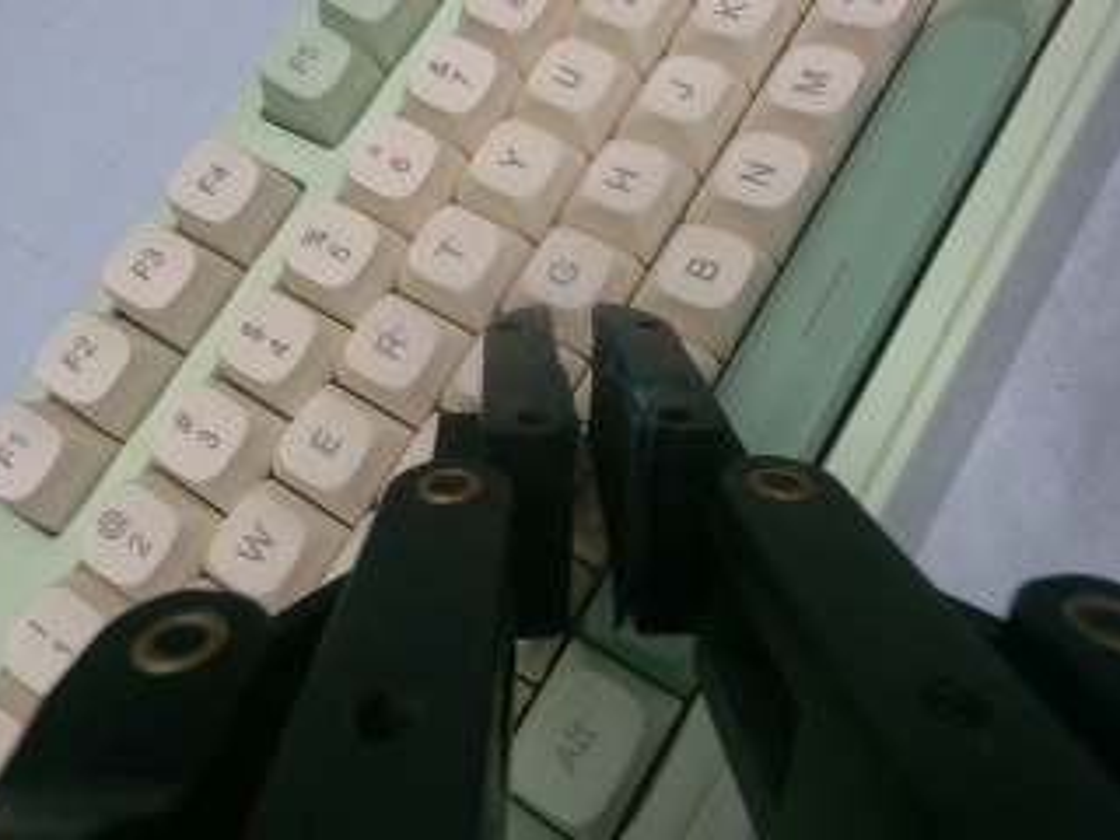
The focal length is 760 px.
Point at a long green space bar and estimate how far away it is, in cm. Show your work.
Location: (887, 225)
Endpoints: (827, 199), (924, 254)
Size in the image = sqrt((924 - 827)**2 + (254 - 199)**2) = 112 px
True size ~ 1.7 cm
Depth = focal length * true size / size in the image = 760 * 1.7 / 112 = 11.5 cm
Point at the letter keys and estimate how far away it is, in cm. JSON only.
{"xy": [456, 253], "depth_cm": 12.5}
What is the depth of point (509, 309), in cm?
12.3
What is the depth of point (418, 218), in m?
0.130
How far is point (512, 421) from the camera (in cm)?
8.1
